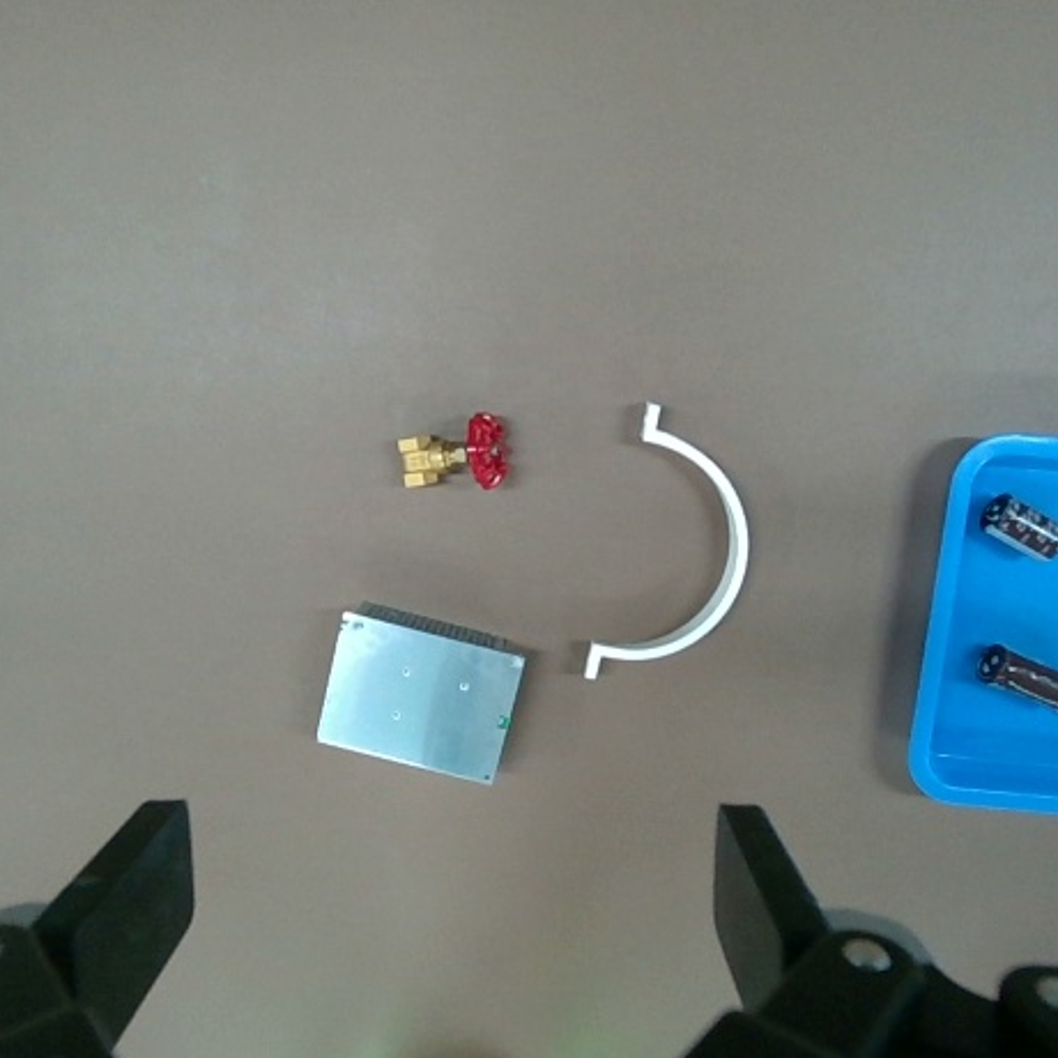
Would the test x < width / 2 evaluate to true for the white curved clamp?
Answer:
no
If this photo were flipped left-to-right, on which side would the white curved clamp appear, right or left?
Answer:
left
